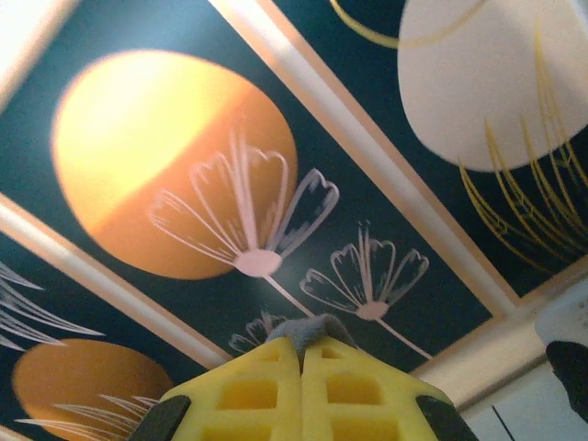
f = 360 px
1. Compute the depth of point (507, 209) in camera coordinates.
43.7 centimeters
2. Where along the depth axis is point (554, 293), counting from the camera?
48.8 centimeters
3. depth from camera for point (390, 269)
46.5 centimeters
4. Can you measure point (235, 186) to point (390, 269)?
22.2 centimeters
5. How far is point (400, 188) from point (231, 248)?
21.2 centimeters
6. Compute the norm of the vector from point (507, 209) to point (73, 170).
50.4 centimeters
